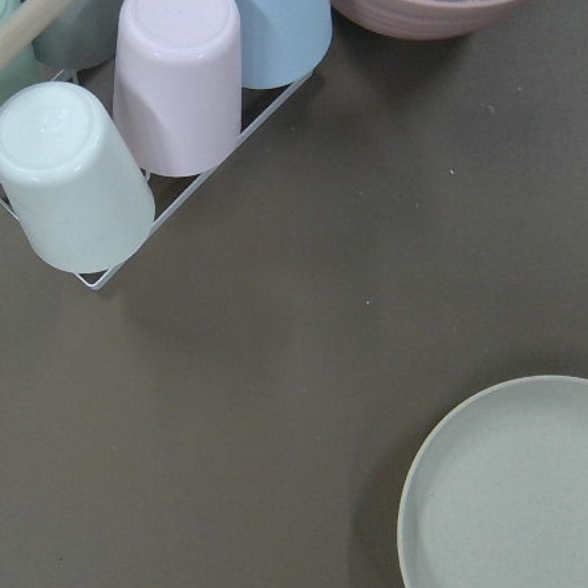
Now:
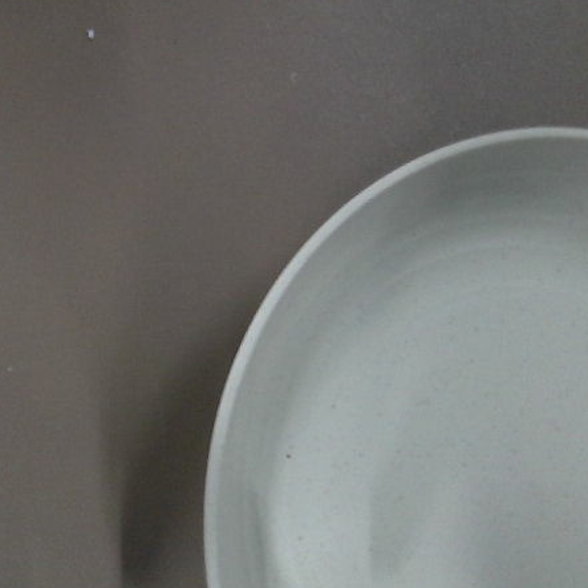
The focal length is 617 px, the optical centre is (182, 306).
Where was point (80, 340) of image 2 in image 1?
[322, 401]
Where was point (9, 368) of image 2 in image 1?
[293, 407]
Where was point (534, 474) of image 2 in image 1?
[516, 493]
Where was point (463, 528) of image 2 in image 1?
[479, 510]
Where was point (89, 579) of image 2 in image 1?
[315, 499]
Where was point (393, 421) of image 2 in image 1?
[453, 457]
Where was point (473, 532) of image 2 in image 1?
[483, 513]
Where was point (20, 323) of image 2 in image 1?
[299, 390]
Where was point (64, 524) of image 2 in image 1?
[307, 474]
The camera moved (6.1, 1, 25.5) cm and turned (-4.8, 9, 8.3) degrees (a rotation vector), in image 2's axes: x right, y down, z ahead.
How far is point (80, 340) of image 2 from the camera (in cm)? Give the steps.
Match in image 1: (322, 401)
Lens distortion: small
Corrected for the turn = (322, 401) rotated by (4.8, -9, -8.3) degrees = (230, 334)
Parallax in x = 230 - 80 = 150 px
Pixels from centre = 230 - 182 = 48 px
Depth = (focal length * move right - pixels from centre * move ahead) / parallax = (617 * 6.1 - 48 * 25.5) / 150 = (3763.7 - 1224) / 150 = 2539.7 / 150 = 16.9 cm
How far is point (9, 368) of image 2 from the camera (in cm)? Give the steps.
Match in image 1: (293, 407)
Lens distortion: small
Corrected for the turn = (293, 407) rotated by (4.8, -9, -8.3) degrees = (204, 344)
Parallax in x = 204 - 9 = 195 px
Pixels from centre = 204 - 182 = 22 px
Depth = (focal length * move right - pixels from centre * move ahead) / parallax = (617 * 6.1 - 22 * 25.5) / 195 = (3763.7 - 561) / 195 = 3202.7 / 195 = 16.4 cm
